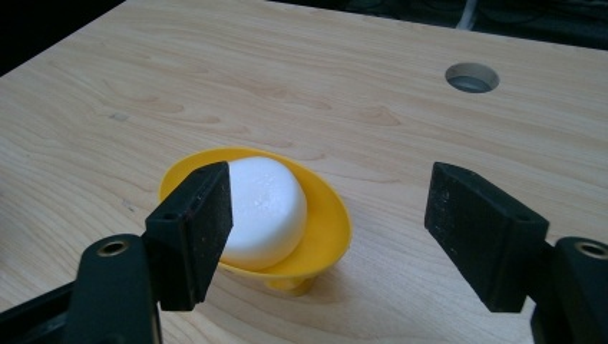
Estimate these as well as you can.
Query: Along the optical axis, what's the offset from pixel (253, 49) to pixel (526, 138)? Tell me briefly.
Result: About -5.0 inches.
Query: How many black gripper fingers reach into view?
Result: Two
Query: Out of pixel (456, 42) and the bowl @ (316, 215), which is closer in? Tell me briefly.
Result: Looks like the bowl @ (316, 215).
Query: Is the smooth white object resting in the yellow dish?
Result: Yes, the white object is resting in the yellow dish.
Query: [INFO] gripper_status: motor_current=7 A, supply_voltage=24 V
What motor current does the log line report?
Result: The log line reports a motor current of 7 A.
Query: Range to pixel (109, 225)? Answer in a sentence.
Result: It's roughly 9.9 inches from the lens.
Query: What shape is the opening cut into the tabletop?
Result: Round
